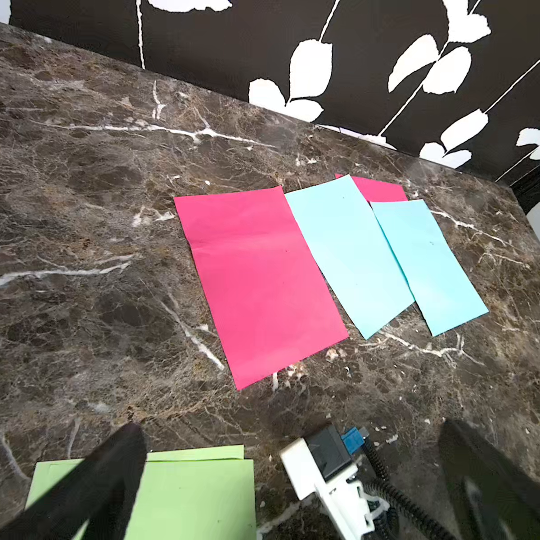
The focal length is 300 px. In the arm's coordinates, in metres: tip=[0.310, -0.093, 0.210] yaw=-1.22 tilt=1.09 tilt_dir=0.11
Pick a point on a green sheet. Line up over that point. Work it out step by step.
Green sheet: at (195, 493)
Going straight down, the gripper lands at: (191, 457)
Error right in the image ≈ 0.008 m
Error up in the image ≈ -0.023 m
Image right, in the arm's axes = (cos(yaw), sin(yaw)) = (cos(-1.22), sin(-1.22)) = (0.344, -0.939)
Image up, in the arm's axes = (-sin(yaw), cos(yaw)) = (0.939, 0.344)
Move = error right × image right + error up × image up = 0.008 × (0.344, -0.939) + (-0.023) × (0.939, 0.344) = (-0.019, -0.015) m
Goal = tip + move = (0.310, -0.093) + (-0.019, -0.015) = (0.291, -0.108) m
Length of the move = √((-0.019)² + (-0.015)²) = 0.024 m
Already lined up (within 0.02 m)? 0.024 ≥ 0.02, so no
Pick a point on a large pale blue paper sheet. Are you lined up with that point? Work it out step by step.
Large pale blue paper sheet: at (333, 214)
Going straight down, the gripper lands at: (191, 457)
Error right in the image ≈ 0.157 m
Error up in the image ≈ 0.287 m
Image right, in the arm's axes = (cos(yaw), sin(yaw)) = (cos(-1.22), sin(-1.22)) = (0.344, -0.939)
Image up, in the arm's axes = (-sin(yaw), cos(yaw)) = (0.939, 0.344)
Move = error right × image right + error up × image up = 0.157 × (0.344, -0.939) + 0.287 × (0.939, 0.344) = (0.324, -0.049) m
Goal = tip + move = (0.310, -0.093) + (0.324, -0.049) = (0.634, -0.142) m
Length of the move = √(0.324² + (-0.049)²) = 0.328 m
Lined up (within 0.02 m)? 0.328 ≥ 0.02, so no
